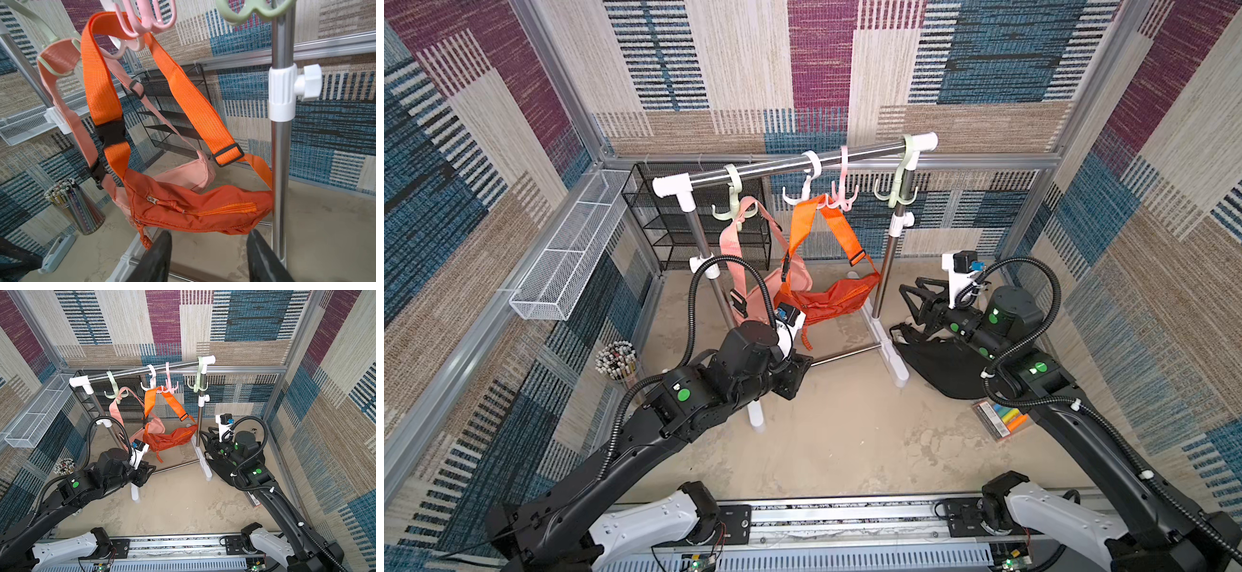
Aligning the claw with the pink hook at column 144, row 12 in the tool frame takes 2.7 inches to the left and 4.9 inches up.
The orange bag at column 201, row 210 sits 9.6 inches from the gripper's fingertips.
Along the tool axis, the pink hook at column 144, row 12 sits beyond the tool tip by 5.8 inches.
